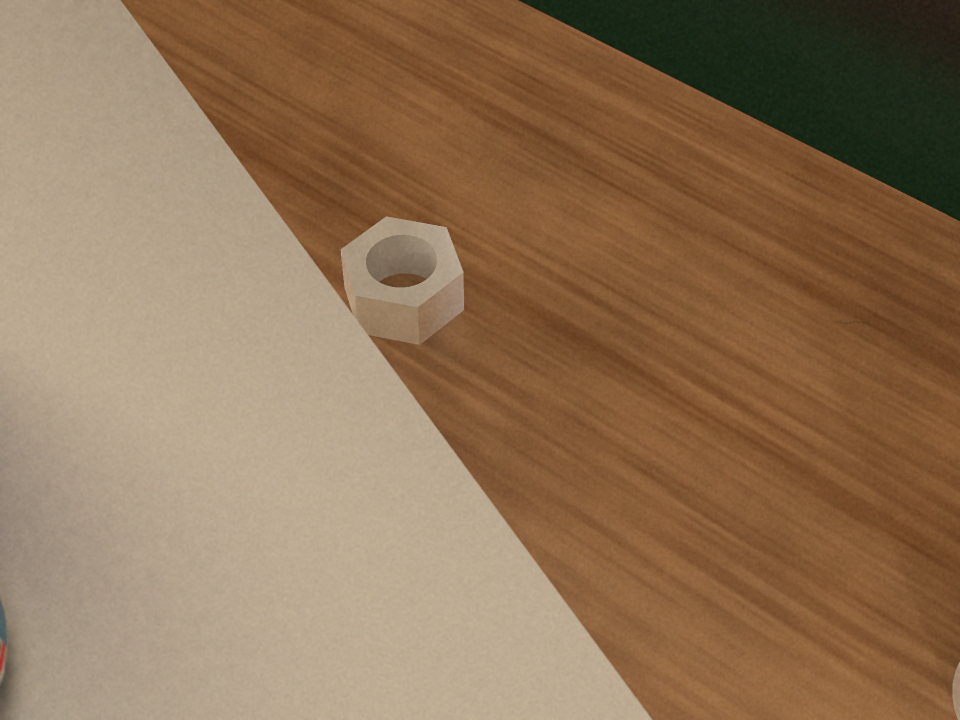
How far apart, point to point, are the nut located at (398, 257) and the point at (418, 236), in inches? -> 0.5 inches
Who's closer to the camera, the nut located at (398, 257) or the point at (99, 33)? -> the point at (99, 33)
Not the pixel distance, the real one: how far is the point at (602, 69) from the point at (99, 33), in inches? -> 11.8 inches
What distance separates the point at (431, 335) from the camera, in inches? -> 22.2 inches
